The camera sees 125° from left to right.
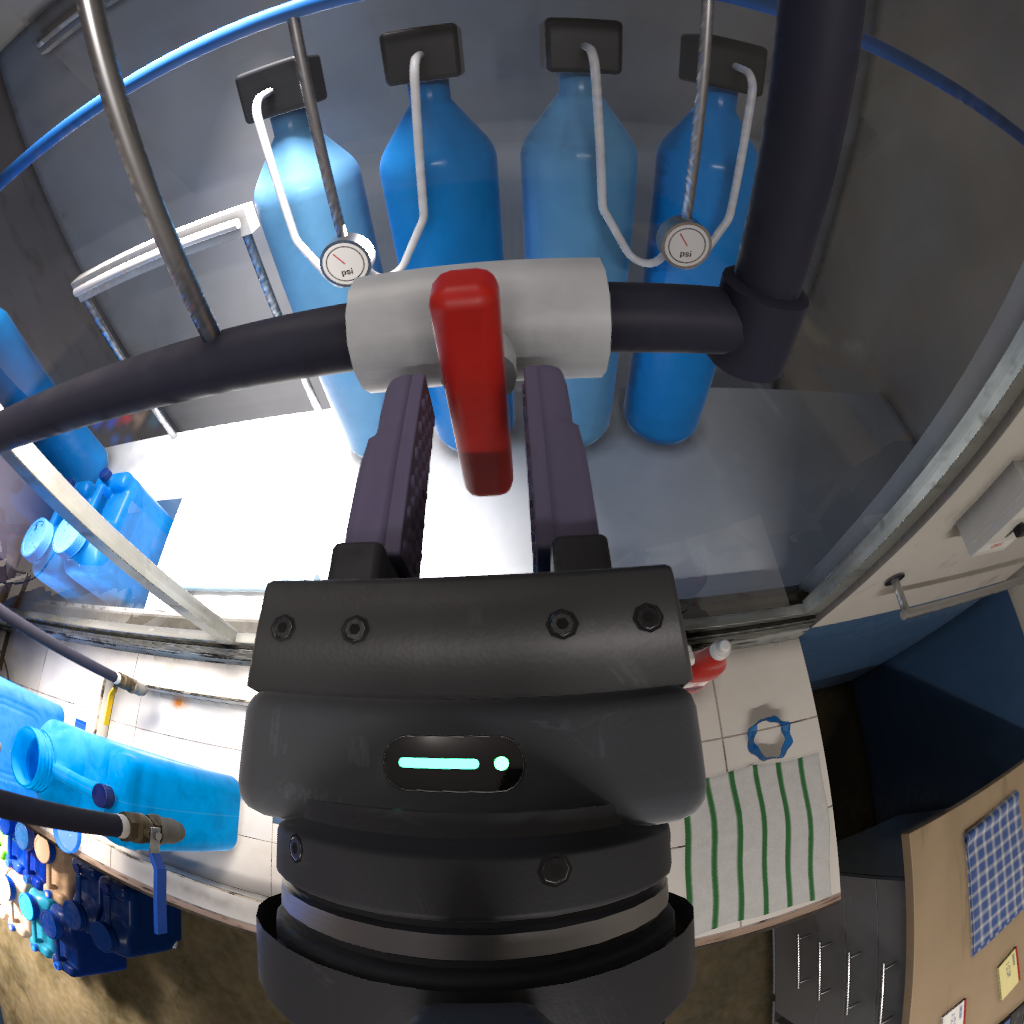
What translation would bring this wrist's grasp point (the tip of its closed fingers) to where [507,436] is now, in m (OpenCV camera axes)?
(0.008, 0.012, 0.005)

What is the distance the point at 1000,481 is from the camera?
0.387 metres

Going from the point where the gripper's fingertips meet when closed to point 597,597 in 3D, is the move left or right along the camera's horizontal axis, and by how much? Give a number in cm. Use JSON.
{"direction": "right", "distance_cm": 2.2}

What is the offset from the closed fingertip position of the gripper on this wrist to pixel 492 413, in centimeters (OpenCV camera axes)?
(0.5, 0.7, -0.5)

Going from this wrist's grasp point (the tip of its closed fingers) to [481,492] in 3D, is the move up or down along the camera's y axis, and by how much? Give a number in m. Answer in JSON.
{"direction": "down", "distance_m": 0.027}

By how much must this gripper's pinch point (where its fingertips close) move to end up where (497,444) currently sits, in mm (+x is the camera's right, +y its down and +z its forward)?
(6, 14, 5)

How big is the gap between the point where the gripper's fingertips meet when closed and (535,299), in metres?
0.034

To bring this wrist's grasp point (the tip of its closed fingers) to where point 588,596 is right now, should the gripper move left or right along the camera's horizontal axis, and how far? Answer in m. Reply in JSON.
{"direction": "right", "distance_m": 0.021}

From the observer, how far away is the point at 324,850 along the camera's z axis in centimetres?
4.2

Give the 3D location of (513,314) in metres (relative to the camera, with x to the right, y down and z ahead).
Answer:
(0.000, -0.058, 0.129)

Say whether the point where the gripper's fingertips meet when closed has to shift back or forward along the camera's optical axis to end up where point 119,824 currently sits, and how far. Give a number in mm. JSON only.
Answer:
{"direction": "forward", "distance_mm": 126}

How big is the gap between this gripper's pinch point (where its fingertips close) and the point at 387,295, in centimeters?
4.4

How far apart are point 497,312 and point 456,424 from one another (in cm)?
3.6

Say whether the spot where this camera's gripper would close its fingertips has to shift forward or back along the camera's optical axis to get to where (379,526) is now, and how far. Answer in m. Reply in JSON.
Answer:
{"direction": "back", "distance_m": 0.035}

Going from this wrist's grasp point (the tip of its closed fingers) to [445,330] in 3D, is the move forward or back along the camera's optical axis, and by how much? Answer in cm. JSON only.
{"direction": "back", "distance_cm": 2.7}

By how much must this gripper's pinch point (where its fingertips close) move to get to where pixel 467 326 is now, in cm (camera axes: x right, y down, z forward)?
(0.0, -0.8, -2.8)

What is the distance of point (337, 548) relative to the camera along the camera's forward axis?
0.085 meters

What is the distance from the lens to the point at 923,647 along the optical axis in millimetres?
1106

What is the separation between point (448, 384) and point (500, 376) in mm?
13

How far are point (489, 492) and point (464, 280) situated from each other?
0.070m
